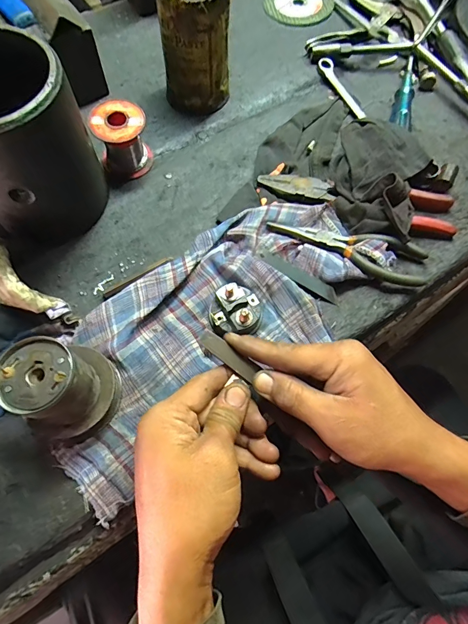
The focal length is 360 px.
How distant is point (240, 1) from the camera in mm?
545

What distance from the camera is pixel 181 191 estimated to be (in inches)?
15.22

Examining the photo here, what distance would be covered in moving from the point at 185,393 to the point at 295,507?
14.16 inches

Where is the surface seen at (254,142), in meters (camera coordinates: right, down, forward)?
(0.023, -0.197, 0.420)

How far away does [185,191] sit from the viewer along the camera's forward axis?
0.387 metres

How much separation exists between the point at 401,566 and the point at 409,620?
71 mm

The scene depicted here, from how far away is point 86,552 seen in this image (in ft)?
0.926

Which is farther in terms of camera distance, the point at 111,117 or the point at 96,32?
the point at 96,32

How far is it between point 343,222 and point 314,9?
38.9 cm

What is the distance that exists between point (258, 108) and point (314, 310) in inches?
10.94

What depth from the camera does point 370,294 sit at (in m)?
0.342

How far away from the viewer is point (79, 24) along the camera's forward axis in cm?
37.1

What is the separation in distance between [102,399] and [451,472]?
0.814 feet

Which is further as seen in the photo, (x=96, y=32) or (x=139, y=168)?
(x=96, y=32)

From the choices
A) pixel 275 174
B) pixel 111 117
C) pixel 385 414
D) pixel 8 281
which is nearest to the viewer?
pixel 385 414

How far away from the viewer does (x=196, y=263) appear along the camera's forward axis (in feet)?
1.111

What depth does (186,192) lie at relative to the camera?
386 mm

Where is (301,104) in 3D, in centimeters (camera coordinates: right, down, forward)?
(8.6, -26.2, 45.5)

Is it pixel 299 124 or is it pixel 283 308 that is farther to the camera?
pixel 299 124

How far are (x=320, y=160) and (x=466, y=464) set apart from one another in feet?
1.052

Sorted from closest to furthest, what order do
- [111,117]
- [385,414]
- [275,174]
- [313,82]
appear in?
[385,414] < [111,117] < [275,174] < [313,82]

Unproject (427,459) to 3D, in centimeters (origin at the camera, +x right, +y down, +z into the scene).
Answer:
(12.3, 9.4, 23.0)

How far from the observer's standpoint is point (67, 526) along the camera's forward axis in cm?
26.4
